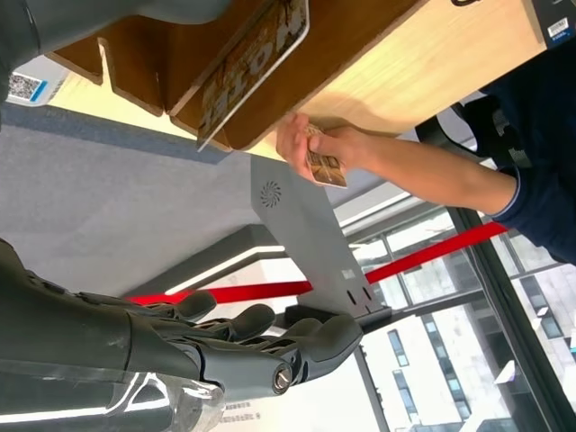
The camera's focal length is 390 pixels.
| camera-to-point x=73, y=278 distance | 11 ft. |
| point x=53, y=208 depth from viewpoint | 7 ft. |
| the small card near x=324, y=164 or the wooden tray near x=340, y=46 nearer camera | The wooden tray. |
| larger camera distance point x=45, y=175 or point x=559, y=270 | Point x=559, y=270. |
| point x=189, y=271 distance from lens | 13 ft. |
| the small card near x=324, y=164 ↔ the wooden tray near x=340, y=46 distance | 1 ft. |
| measured distance point x=519, y=18 to point x=189, y=271 | 12 ft. |
